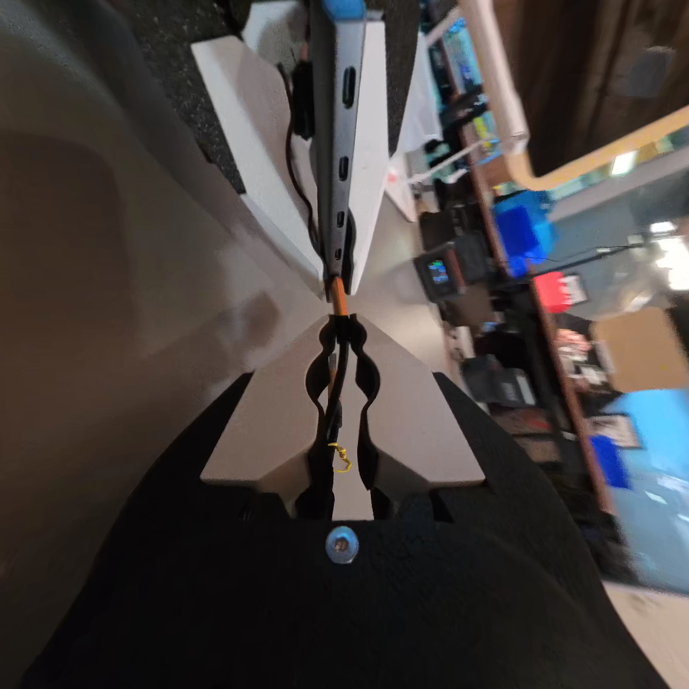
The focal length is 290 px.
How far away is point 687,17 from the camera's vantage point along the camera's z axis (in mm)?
2013

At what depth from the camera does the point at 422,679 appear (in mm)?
37

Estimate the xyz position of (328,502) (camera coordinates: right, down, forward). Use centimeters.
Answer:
(-0.9, 9.0, 16.5)

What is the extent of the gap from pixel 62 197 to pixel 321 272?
0.10m

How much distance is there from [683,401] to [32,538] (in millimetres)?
4087

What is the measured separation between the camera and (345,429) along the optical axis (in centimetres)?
21.0

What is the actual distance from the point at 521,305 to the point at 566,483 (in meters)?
2.58

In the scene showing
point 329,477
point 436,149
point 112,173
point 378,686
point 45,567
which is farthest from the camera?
point 436,149

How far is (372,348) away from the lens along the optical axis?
108 mm

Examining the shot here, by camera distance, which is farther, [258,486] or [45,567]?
[45,567]

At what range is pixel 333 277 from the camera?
14.3 centimetres

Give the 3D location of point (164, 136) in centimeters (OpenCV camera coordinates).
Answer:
(-9.4, -10.9, 15.1)

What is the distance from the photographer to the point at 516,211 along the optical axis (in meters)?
1.64

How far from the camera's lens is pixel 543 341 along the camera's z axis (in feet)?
4.90

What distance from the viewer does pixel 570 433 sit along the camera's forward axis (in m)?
1.35

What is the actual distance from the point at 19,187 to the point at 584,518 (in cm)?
425.6

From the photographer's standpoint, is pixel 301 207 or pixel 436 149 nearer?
pixel 301 207

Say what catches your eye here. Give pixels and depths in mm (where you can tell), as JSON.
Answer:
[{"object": "hub", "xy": [337, 149], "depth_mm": 95}, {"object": "cable", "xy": [340, 298]}]
